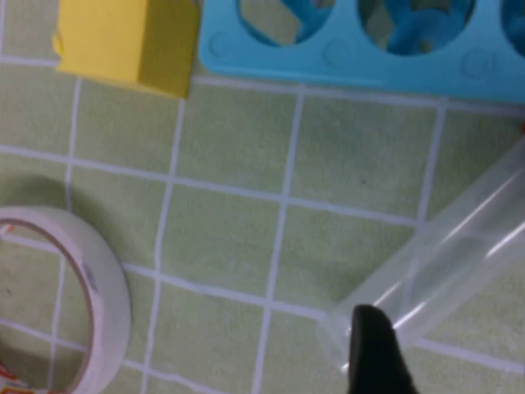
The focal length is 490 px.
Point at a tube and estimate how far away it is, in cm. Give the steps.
Pixel: (443, 263)
Edges: (415, 235), (470, 296)
Span in pixels = √((470 - 415)² + (296 - 235)²) = 82 px
True span ≈ 2.6 cm
Depth = focal length · true span / span in pixels = 490 · 2.6 / 82 = 15.5 cm
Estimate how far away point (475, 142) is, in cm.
16.2
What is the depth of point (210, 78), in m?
0.191
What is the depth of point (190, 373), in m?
0.204
